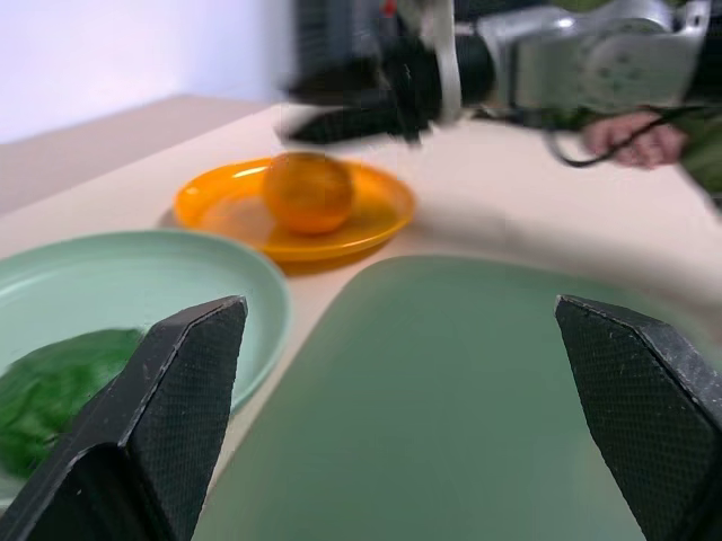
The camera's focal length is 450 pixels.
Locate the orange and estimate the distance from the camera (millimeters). (x=307, y=191), 319 mm
